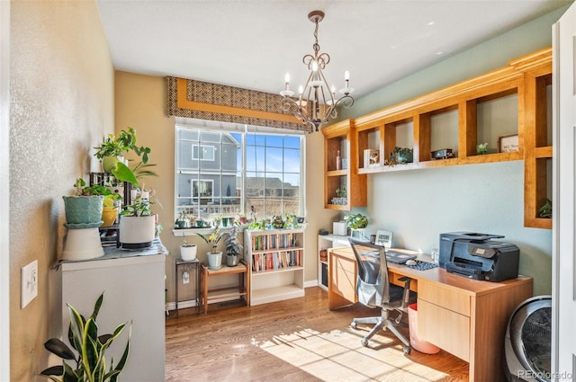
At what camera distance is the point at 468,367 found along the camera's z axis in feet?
7.55

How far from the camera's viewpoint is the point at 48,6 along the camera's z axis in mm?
1087

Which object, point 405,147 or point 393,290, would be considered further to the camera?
point 405,147

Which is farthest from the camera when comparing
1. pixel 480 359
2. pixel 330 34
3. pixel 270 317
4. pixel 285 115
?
pixel 285 115

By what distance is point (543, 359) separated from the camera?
1860mm

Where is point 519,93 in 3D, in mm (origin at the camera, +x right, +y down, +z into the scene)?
(1792, -759, 2154)

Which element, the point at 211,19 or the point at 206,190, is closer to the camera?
the point at 211,19

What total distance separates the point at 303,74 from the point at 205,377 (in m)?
3.11

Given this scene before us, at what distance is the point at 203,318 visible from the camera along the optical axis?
125 inches

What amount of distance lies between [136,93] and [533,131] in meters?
3.84

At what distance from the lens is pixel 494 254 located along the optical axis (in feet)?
7.06

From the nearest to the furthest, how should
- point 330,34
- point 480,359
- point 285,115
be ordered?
point 480,359 < point 330,34 < point 285,115

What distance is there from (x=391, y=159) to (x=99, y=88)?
117 inches

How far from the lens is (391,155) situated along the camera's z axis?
11.1ft

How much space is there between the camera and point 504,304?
82.4 inches

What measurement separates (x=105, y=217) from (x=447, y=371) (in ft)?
8.99

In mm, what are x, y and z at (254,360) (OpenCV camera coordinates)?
(-290, 1462, 2395)

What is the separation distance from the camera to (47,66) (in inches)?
43.0

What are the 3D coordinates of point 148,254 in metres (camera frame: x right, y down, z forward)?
(-0.71, 0.33, 1.42)

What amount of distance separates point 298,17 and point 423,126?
1.72 meters

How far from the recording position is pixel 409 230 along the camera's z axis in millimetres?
3305

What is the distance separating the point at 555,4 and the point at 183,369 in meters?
3.97

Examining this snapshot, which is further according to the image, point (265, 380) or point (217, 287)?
point (217, 287)
